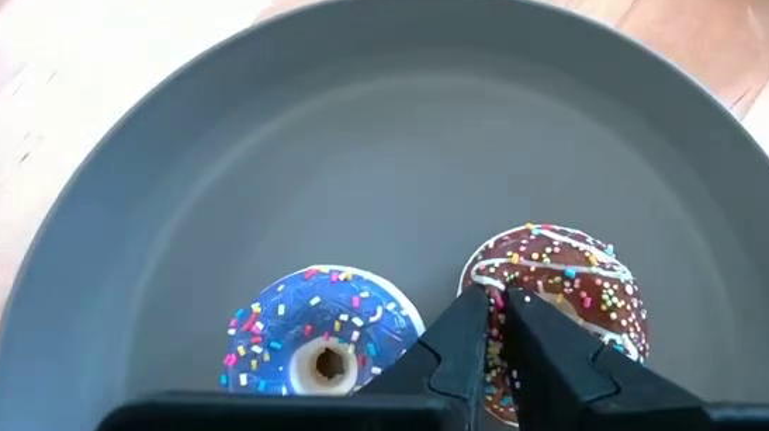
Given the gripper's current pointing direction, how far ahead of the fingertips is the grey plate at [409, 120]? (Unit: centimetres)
Still 3.6cm.
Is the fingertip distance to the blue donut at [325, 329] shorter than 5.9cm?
yes
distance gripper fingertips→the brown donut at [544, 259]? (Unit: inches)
I estimate 0.7in.
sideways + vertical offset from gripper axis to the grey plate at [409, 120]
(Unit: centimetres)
Move the gripper 2.0cm left and 4.0cm up.
